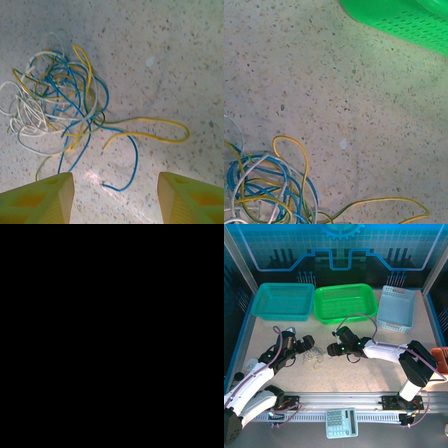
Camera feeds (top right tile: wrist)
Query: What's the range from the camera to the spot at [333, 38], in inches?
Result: 11.3
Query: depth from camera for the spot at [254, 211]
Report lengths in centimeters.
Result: 21.0
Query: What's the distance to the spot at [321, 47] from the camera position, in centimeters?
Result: 27.6
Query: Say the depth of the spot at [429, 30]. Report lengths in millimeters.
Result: 289
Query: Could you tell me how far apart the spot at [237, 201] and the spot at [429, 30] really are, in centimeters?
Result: 22.0
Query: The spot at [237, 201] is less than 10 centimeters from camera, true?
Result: Nope
